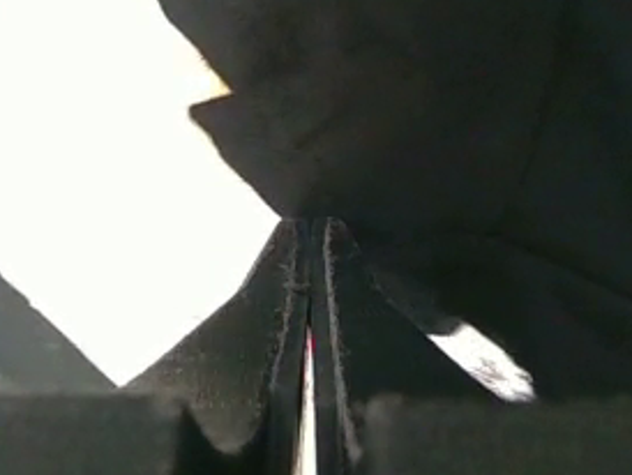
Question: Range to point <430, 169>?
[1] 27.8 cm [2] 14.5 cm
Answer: 2

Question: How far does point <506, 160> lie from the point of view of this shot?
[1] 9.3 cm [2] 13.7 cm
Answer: 2

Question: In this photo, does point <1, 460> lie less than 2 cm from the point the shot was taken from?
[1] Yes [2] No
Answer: 2

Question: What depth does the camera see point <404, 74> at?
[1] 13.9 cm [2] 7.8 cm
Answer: 1

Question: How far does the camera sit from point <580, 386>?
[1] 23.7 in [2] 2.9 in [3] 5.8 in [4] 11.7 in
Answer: 3

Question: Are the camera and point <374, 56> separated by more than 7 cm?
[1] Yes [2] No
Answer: 1

